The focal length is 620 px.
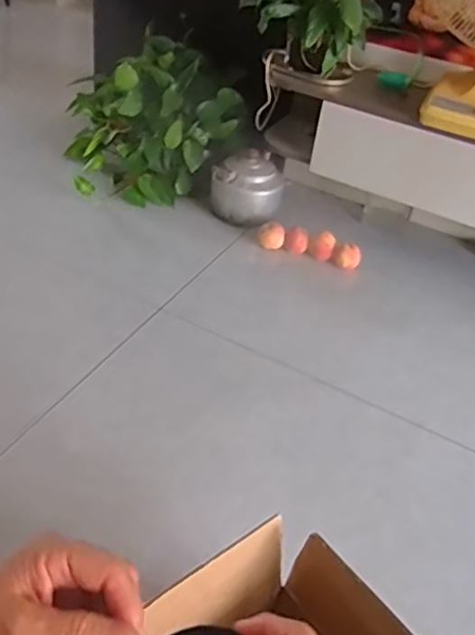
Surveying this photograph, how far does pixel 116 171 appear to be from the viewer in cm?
169.6

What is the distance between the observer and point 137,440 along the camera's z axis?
1083 mm

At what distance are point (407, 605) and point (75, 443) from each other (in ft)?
1.89

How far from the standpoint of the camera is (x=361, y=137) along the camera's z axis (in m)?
1.54

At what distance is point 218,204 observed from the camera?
164.5 centimetres

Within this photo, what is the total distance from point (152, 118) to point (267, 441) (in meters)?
0.98

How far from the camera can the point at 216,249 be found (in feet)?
5.42

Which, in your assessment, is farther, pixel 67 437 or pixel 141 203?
pixel 141 203

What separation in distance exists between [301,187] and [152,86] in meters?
0.53

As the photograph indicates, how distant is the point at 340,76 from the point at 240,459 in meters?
1.00

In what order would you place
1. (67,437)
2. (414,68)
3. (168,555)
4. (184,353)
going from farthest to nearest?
(414,68)
(184,353)
(67,437)
(168,555)

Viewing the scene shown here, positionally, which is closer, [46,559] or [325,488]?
[46,559]

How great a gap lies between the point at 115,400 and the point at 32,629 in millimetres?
825

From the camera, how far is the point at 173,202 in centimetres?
170.6

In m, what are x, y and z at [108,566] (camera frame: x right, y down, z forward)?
(-0.072, 0.139, 0.352)

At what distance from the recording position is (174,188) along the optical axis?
169.8 cm

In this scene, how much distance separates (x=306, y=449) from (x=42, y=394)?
508 millimetres

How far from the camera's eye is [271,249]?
1.60m

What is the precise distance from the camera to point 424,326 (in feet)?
4.73

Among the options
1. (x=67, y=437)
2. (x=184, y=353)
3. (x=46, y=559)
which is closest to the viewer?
(x=46, y=559)

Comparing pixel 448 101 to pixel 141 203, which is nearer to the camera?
pixel 448 101

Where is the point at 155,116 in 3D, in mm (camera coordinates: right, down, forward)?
(-227, -553, 1675)

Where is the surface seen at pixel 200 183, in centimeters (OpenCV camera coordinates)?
(-10.3, -36.9, 168.1)
